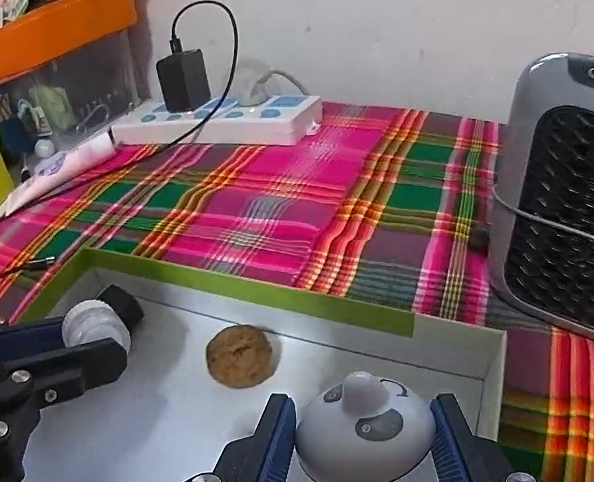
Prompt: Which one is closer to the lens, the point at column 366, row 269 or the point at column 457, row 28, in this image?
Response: the point at column 366, row 269

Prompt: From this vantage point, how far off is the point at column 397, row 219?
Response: 268 mm

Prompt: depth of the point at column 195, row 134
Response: 415 mm

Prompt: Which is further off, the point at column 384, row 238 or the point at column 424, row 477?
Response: the point at column 384, row 238

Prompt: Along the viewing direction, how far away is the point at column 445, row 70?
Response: 438 mm

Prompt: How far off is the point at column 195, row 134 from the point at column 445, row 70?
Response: 293 mm

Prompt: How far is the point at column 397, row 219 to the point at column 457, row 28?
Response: 292 mm

